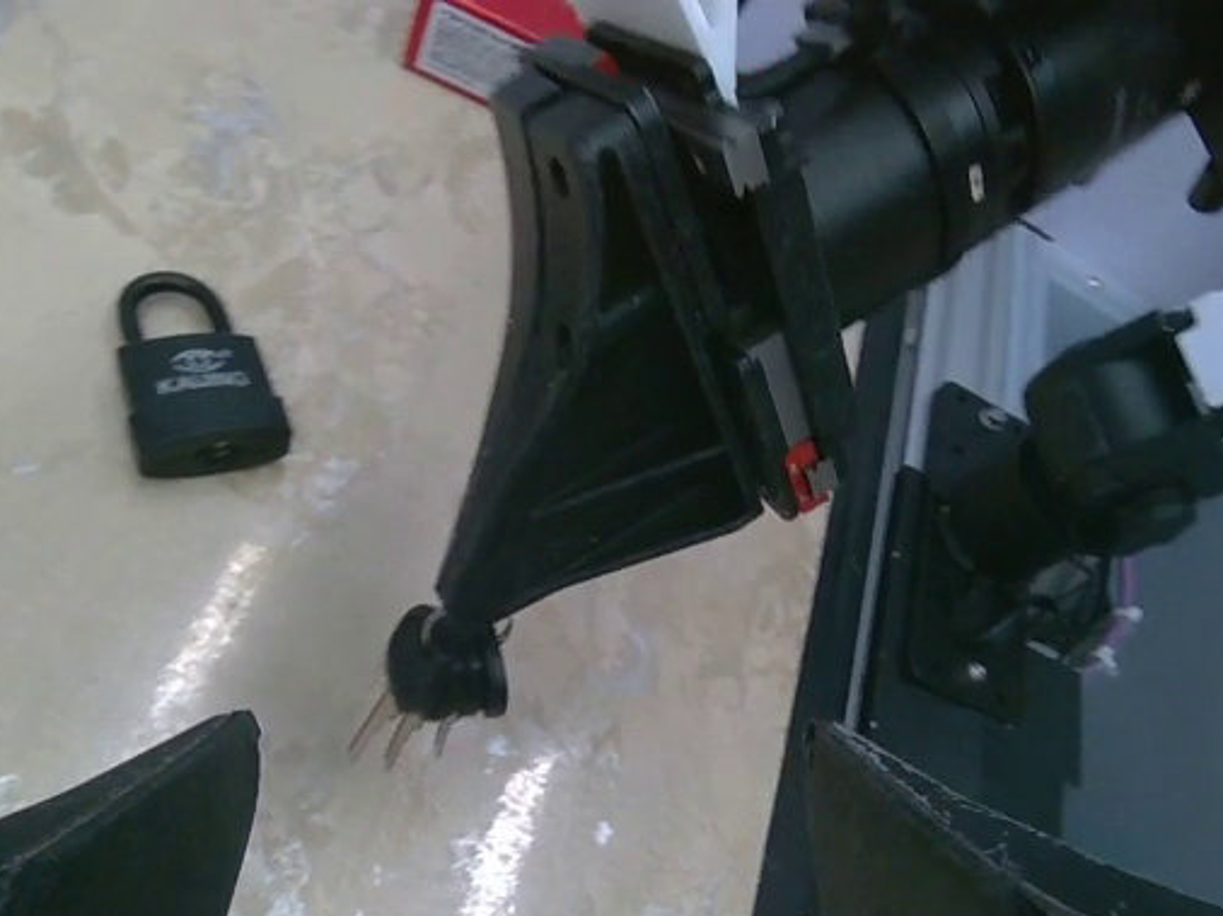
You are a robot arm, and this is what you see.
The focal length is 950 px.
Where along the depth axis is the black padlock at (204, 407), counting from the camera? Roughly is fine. 14 inches
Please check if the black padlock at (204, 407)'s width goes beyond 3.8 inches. nope
